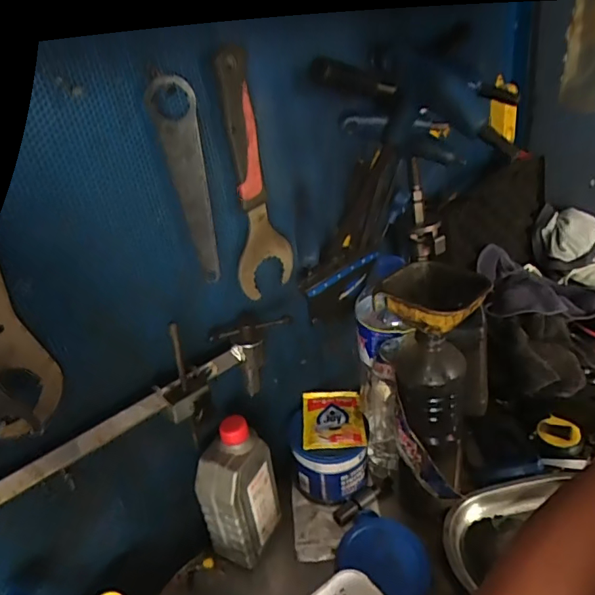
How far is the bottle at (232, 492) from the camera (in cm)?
55.4
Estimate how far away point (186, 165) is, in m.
0.427
